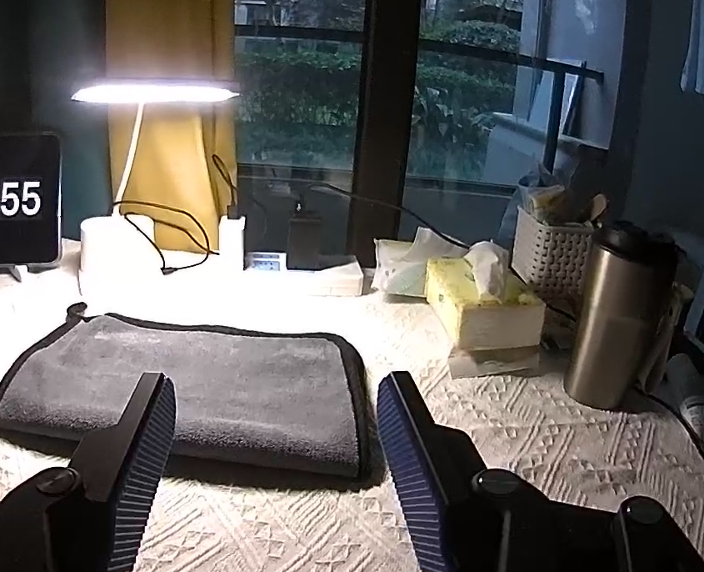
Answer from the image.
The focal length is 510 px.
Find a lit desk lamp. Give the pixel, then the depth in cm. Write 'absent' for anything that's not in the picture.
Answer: (154,95), 42.0 centimetres
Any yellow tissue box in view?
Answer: yep
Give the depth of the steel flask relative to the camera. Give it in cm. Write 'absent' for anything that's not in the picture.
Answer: 41.1 centimetres
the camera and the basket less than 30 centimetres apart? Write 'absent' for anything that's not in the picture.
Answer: nope
